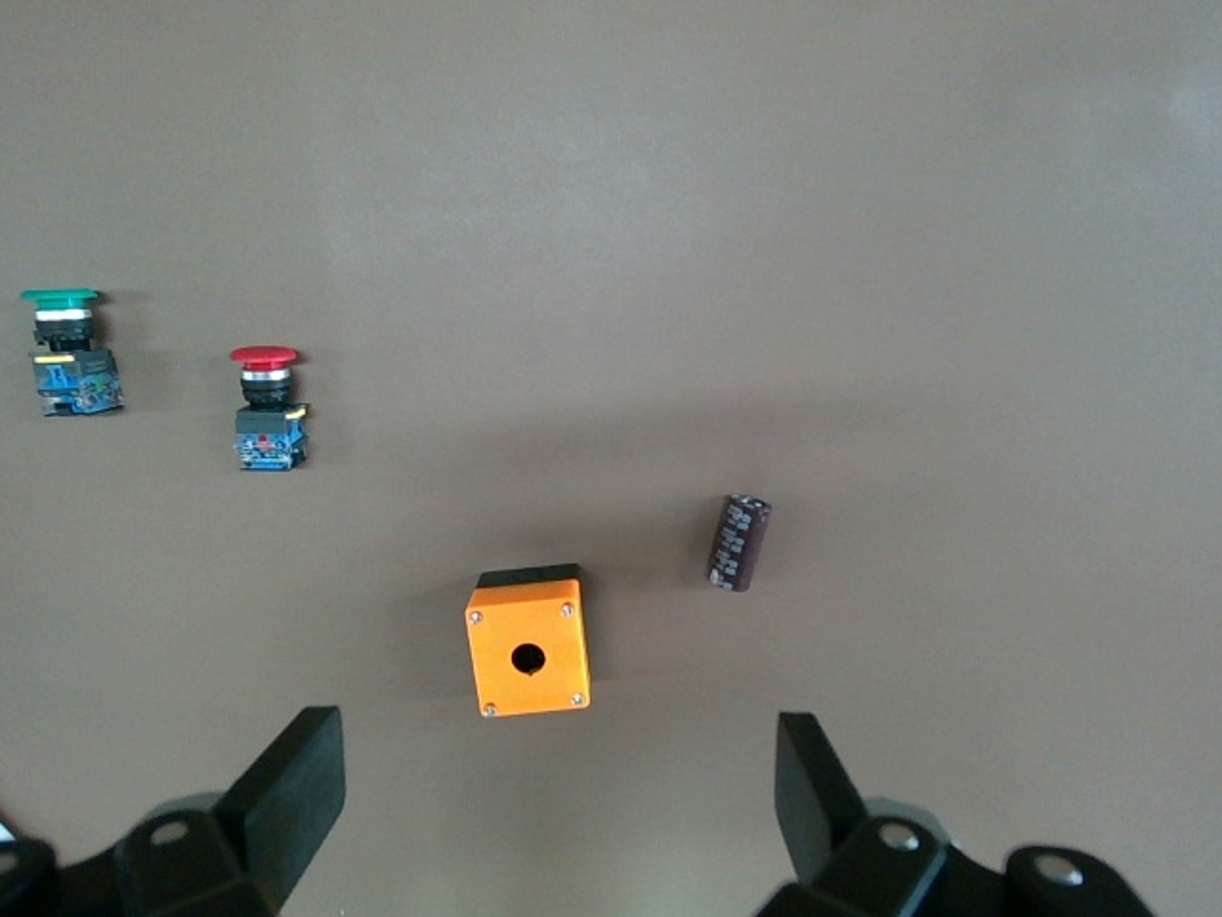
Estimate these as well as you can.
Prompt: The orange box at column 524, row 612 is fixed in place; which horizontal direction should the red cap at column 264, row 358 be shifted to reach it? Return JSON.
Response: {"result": "right"}

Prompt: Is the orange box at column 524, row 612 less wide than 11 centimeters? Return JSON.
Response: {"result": true}

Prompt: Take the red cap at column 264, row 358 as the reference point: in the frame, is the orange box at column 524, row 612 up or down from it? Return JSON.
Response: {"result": "down"}

